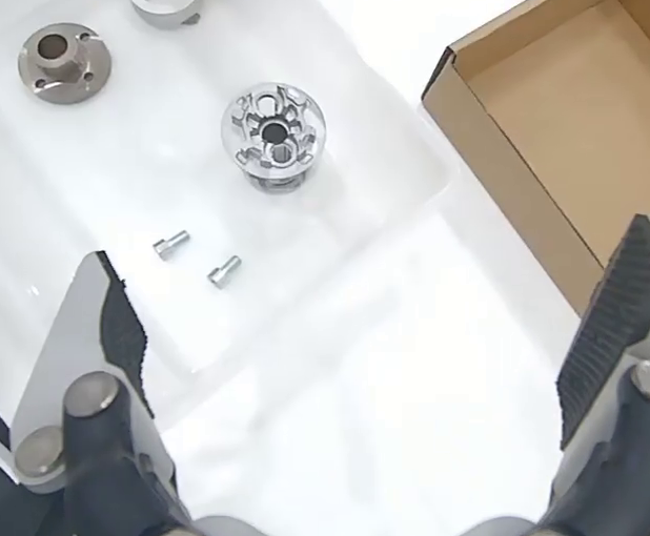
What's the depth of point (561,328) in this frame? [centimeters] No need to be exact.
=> I'd estimate 33 centimeters.
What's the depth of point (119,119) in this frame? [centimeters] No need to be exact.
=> I'd estimate 34 centimeters.
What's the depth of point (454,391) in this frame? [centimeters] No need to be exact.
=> I'd estimate 33 centimeters.
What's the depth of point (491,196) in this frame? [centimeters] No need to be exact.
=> I'd estimate 34 centimeters.
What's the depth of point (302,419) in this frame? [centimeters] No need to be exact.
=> I'd estimate 32 centimeters.
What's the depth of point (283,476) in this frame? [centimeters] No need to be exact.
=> I'd estimate 32 centimeters.
